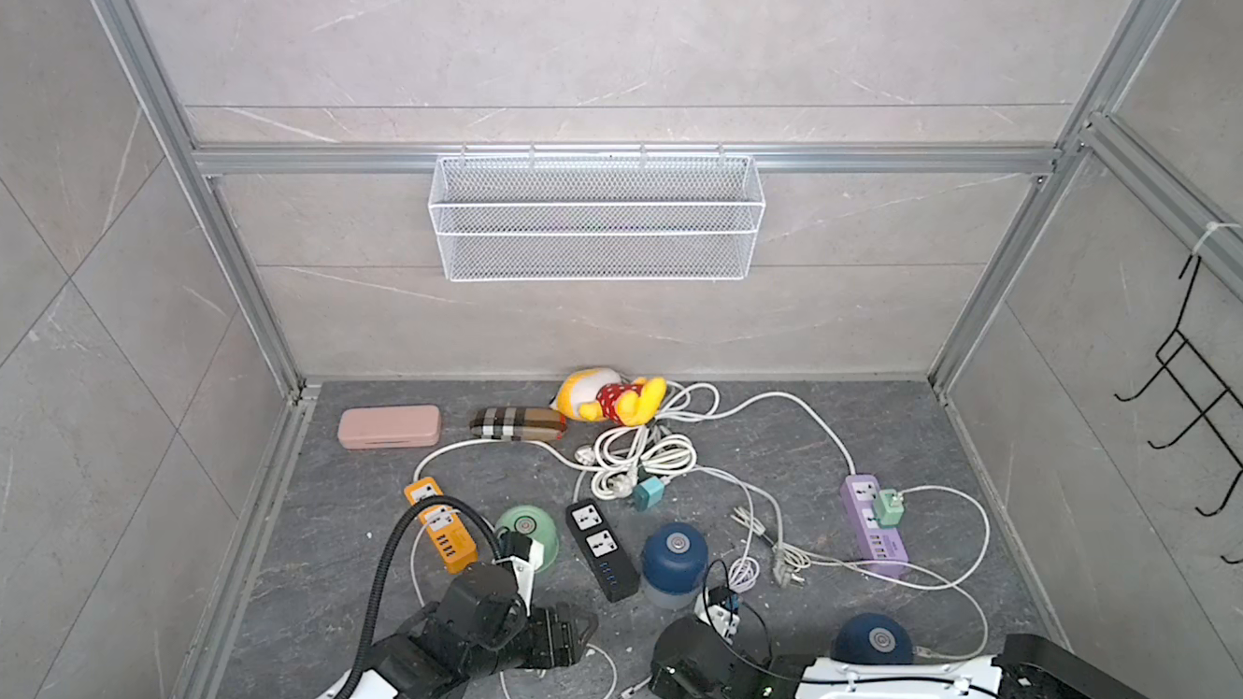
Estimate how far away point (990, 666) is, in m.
0.493
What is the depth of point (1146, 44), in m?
0.818
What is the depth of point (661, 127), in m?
0.919
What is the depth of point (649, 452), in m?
1.083
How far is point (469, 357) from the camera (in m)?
1.236
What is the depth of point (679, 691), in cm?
76.8
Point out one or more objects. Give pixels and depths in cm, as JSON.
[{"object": "green usb charger cube", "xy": [890, 513], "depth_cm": 97.9}, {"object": "yellow duck plush toy", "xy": [588, 393], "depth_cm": 111.2}, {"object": "pink rectangular case", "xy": [378, 425], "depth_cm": 115.2}, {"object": "white wire mesh basket", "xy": [666, 225], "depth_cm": 90.2}, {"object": "black power strip", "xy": [615, 565], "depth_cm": 96.9}, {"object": "teal charger plug", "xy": [650, 492], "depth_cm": 103.8}]
